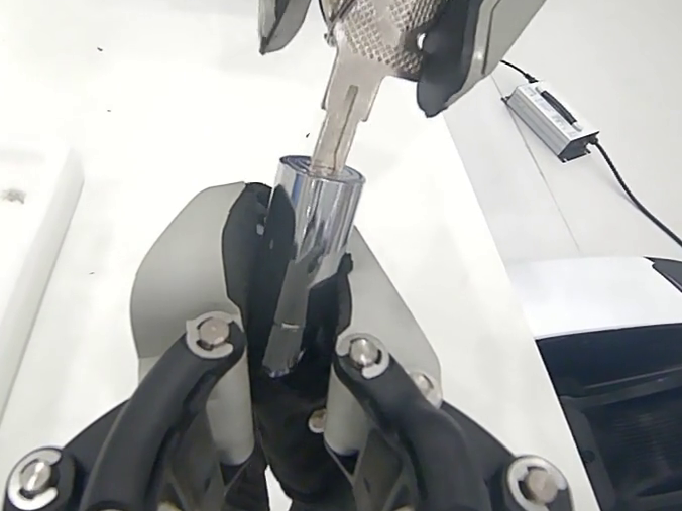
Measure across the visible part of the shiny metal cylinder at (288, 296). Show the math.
True size ≈ 4.8 cm
Edges: (268, 373), (321, 174)
Size in pixels = √((321 - 268)² + (373 - 174)²) = 206 px
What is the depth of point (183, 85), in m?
0.48
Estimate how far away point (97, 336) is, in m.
0.33
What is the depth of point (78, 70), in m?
0.47
